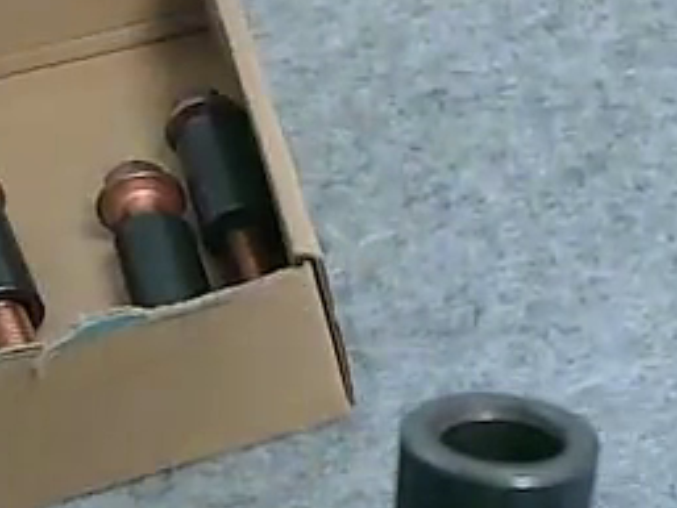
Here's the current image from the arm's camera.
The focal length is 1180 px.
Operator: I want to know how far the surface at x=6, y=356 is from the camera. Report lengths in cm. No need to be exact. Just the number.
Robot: 23
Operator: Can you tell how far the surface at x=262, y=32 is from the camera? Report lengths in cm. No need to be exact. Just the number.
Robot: 37
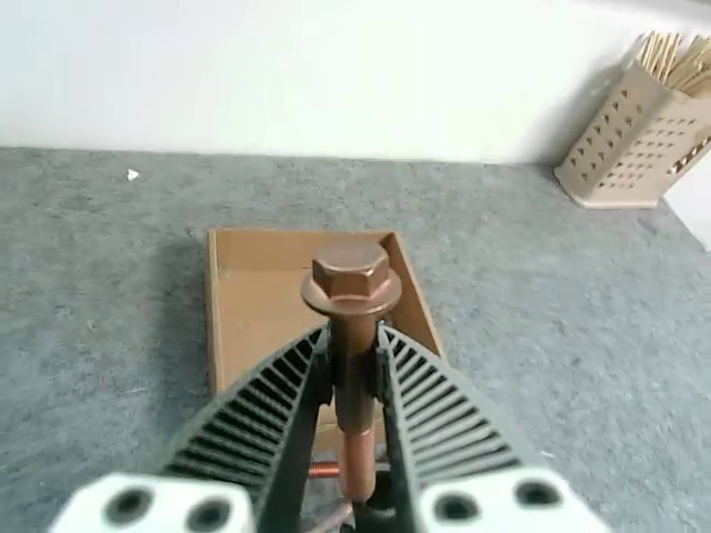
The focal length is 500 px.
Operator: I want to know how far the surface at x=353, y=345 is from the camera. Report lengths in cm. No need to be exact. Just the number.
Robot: 12
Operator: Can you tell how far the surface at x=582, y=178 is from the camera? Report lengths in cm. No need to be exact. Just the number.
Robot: 62
